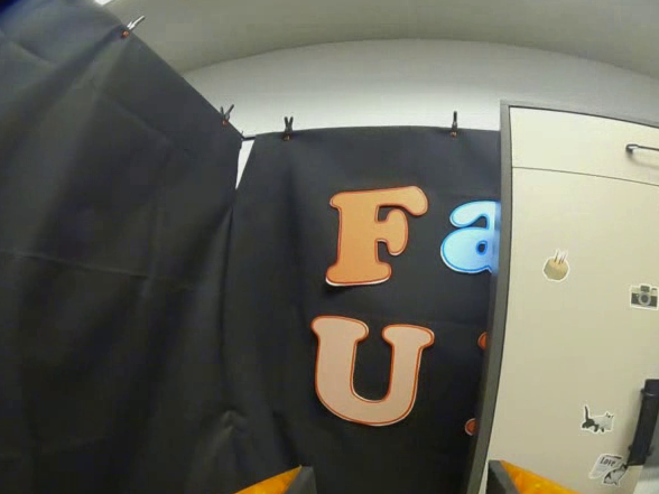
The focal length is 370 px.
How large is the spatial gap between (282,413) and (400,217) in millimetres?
805

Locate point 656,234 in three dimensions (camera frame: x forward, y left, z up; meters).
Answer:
(0.382, -0.488, 0.050)

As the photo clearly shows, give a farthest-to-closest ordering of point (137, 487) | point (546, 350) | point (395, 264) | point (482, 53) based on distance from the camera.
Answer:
point (482, 53) > point (395, 264) > point (137, 487) > point (546, 350)

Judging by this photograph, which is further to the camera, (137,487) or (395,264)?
(395,264)

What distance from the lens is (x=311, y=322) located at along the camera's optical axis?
1.091 meters

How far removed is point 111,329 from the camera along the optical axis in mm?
700

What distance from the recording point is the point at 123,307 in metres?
0.751

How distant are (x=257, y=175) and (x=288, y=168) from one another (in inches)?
4.69

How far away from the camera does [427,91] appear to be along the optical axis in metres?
1.632

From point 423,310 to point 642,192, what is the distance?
687mm

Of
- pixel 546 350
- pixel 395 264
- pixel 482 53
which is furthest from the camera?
pixel 482 53

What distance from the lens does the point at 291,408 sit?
103.7 centimetres

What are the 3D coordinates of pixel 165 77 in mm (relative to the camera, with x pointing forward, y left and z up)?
(852, 492, 568)

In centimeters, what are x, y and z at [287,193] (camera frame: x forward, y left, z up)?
(127.7, 15.4, 22.1)

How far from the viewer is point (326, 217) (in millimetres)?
1172

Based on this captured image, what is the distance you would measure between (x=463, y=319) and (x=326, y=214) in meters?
0.574

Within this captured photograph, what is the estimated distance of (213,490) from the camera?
32.80 inches

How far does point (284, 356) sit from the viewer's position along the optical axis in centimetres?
109.4

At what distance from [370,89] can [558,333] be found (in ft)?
5.652

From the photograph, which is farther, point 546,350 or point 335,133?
point 335,133

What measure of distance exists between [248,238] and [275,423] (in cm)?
71.4

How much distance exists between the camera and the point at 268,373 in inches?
42.80

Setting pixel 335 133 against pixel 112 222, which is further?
pixel 335 133
